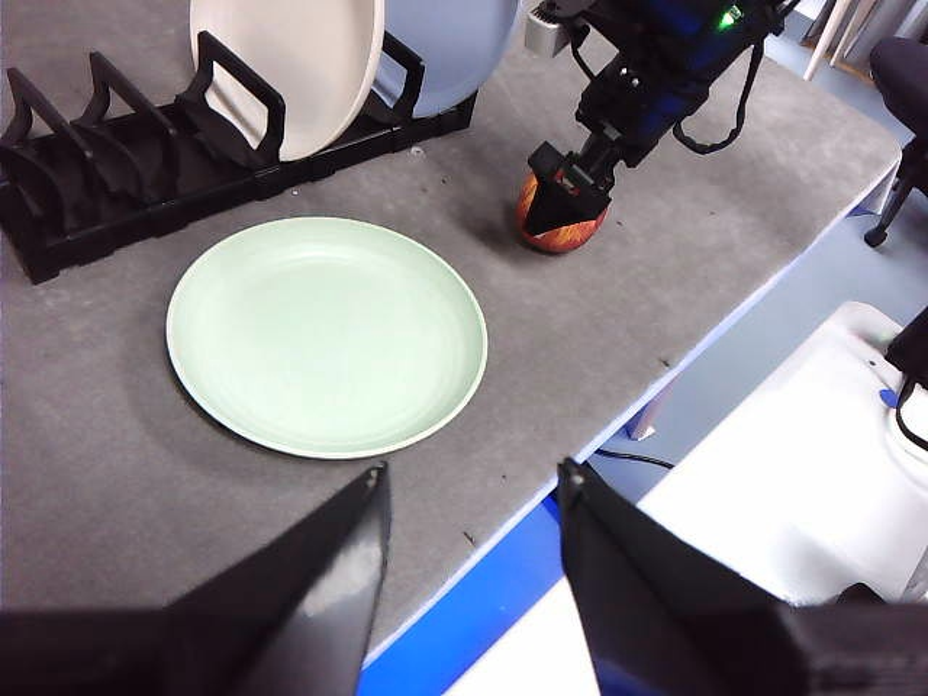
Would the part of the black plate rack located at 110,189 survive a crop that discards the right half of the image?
yes
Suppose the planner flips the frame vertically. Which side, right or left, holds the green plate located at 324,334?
left
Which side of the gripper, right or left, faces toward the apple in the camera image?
right
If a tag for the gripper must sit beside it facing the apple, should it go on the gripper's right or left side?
right
